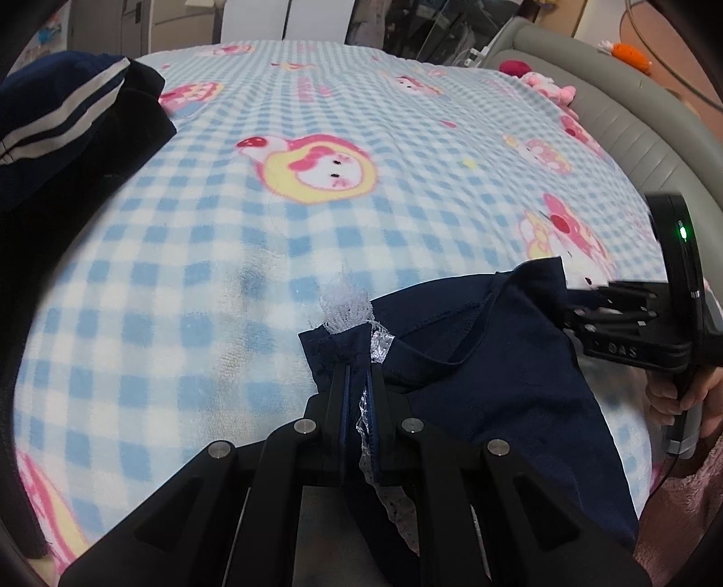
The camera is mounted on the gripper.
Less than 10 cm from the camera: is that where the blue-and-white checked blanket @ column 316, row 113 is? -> Nope.
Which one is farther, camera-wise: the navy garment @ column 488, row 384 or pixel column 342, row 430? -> Comparing pixel column 342, row 430 and the navy garment @ column 488, row 384, the more distant object is the navy garment @ column 488, row 384.
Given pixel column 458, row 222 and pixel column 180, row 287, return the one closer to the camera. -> Measured from the camera, the closer of pixel column 458, row 222 and pixel column 180, row 287 is pixel column 180, row 287.
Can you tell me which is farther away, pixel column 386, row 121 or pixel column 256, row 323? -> Measured from the camera, the farther of pixel column 386, row 121 and pixel column 256, row 323 is pixel column 386, row 121.
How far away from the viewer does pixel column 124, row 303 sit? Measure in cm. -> Relative to the camera, pixel column 124, row 303 sits at a depth of 9.6 cm.
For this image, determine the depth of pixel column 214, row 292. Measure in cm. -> The camera is separated from pixel column 214, row 292 by 11.6 cm.
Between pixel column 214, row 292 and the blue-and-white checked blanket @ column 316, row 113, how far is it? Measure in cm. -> The blue-and-white checked blanket @ column 316, row 113 and pixel column 214, row 292 are 29.3 cm apart.
